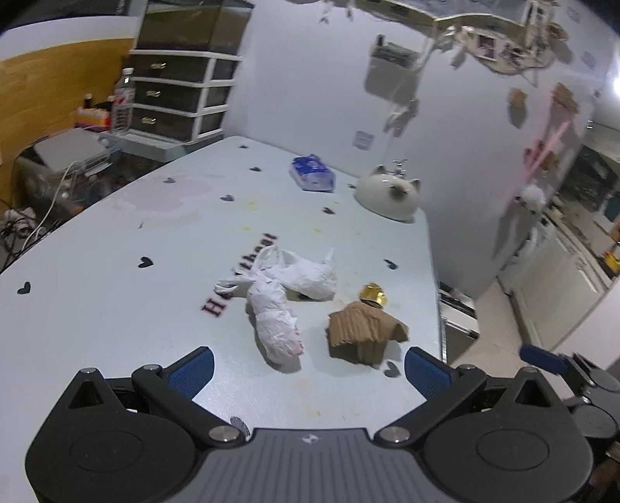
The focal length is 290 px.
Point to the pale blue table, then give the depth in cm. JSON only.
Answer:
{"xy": [116, 252], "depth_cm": 37.8}

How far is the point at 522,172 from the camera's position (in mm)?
689

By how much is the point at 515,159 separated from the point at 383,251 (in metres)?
0.589

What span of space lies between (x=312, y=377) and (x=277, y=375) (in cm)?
4.4

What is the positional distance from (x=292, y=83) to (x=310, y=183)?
1.254ft

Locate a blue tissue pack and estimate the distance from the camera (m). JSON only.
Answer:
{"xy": [313, 174], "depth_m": 0.686}

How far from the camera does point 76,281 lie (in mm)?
315

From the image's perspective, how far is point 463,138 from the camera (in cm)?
70.7

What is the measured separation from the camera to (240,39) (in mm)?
660

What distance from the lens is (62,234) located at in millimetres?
359

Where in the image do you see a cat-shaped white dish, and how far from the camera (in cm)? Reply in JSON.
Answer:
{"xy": [387, 195], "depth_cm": 69.3}

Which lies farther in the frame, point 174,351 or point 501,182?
point 501,182

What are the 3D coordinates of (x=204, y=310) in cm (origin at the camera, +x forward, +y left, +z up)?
(36.2, 13.7, -3.6)

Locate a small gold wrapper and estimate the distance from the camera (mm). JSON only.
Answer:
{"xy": [372, 295], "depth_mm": 452}

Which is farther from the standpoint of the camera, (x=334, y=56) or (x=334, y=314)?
(x=334, y=56)

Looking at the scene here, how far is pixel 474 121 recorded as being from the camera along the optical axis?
2.174 ft

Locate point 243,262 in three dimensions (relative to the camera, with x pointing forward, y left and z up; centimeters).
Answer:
(45.0, 10.3, 3.2)

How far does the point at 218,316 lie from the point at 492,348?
1932 mm

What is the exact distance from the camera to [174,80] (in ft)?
1.976

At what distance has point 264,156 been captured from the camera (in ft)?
2.644

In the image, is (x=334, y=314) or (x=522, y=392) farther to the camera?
(x=334, y=314)
